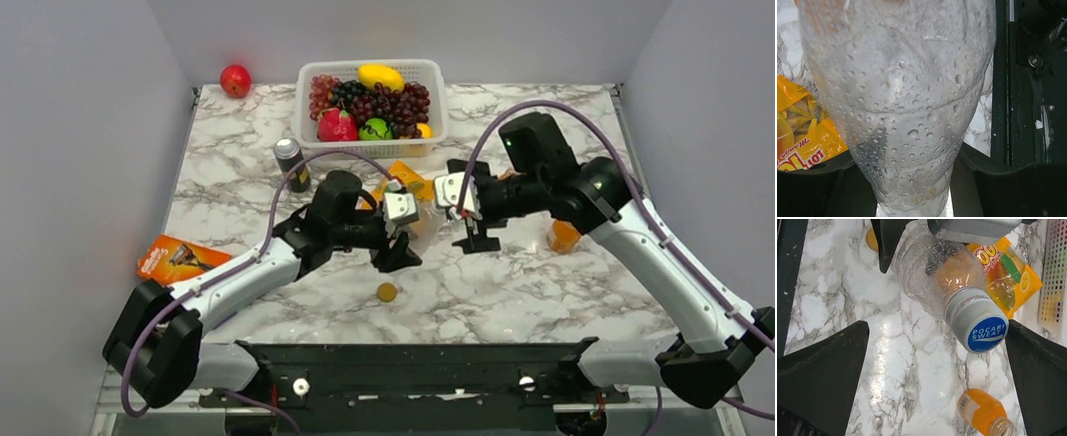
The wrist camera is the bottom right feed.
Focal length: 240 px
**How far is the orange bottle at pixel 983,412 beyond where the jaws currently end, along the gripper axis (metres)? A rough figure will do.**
0.02 metres ahead.

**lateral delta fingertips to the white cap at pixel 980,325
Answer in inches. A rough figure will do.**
Approximately 1 inch to the right.

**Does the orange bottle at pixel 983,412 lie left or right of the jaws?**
From what I can see, right.

